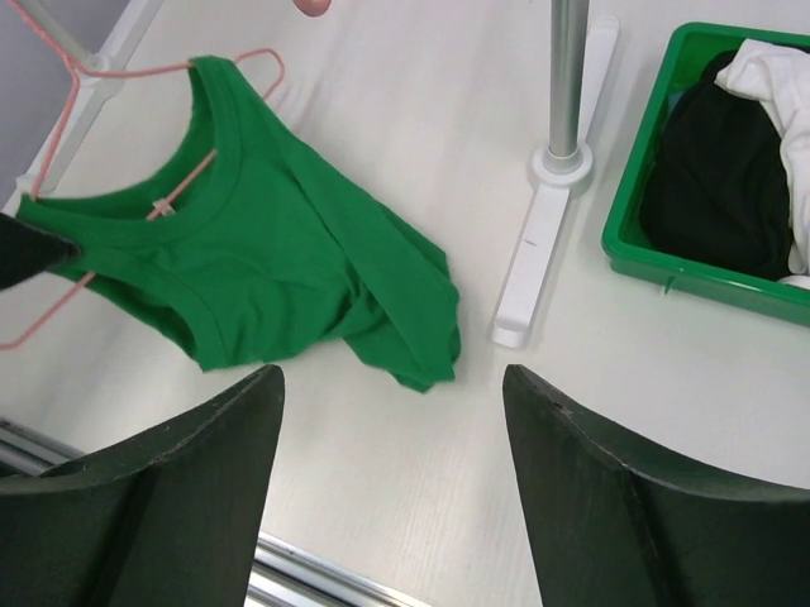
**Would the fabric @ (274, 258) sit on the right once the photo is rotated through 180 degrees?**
Yes

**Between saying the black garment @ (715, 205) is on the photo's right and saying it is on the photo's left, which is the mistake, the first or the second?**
The second

